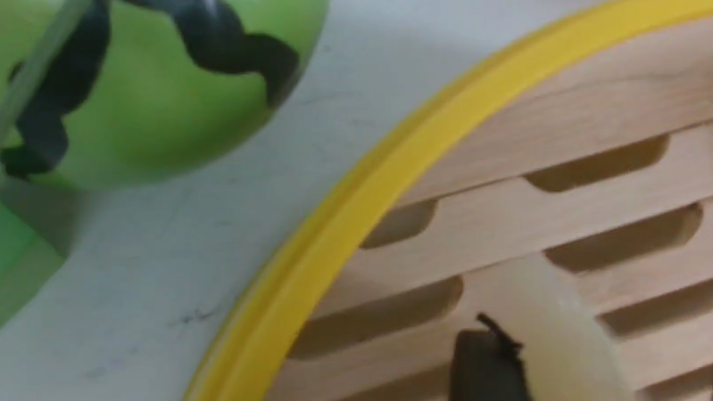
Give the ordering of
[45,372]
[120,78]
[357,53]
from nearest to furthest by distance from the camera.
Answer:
1. [120,78]
2. [45,372]
3. [357,53]

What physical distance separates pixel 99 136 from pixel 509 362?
64 mm

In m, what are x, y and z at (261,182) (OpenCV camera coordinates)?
(-0.020, -0.004, 0.169)

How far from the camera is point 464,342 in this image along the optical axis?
11.4 centimetres

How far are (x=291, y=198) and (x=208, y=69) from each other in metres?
0.063

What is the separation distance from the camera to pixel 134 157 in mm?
117

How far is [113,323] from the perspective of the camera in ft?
0.509

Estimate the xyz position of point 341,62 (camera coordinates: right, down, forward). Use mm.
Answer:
(-3, -31, 180)

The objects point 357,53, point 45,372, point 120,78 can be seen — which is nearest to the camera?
point 120,78

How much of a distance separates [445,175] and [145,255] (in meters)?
0.062

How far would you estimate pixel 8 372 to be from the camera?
5.84 inches

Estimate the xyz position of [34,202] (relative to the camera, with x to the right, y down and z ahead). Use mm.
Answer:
(-64, 0, 156)

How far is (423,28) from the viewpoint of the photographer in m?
0.188

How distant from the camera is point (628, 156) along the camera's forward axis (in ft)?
0.521

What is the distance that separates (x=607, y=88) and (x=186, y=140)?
8.4 centimetres

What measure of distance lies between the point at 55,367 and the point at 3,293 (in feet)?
0.093

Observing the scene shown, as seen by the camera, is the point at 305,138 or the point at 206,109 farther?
the point at 305,138

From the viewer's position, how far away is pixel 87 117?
0.109 metres

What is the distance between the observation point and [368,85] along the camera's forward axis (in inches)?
7.14

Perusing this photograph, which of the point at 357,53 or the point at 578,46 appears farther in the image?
the point at 357,53

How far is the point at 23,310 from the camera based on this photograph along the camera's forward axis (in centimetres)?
15.1

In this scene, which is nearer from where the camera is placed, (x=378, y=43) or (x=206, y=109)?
(x=206, y=109)

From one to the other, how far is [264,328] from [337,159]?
78 millimetres
